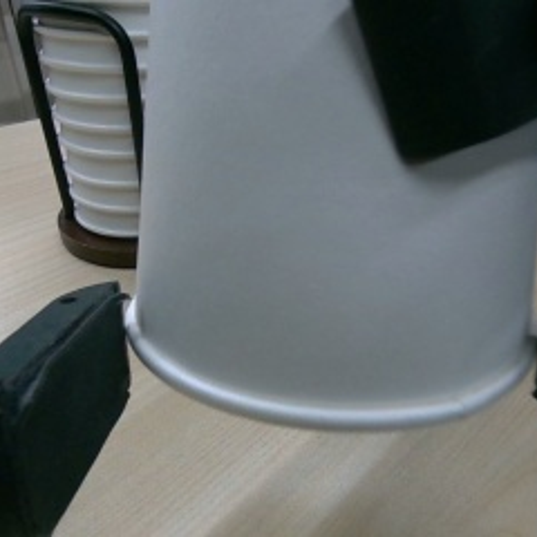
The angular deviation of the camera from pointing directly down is 56 deg.
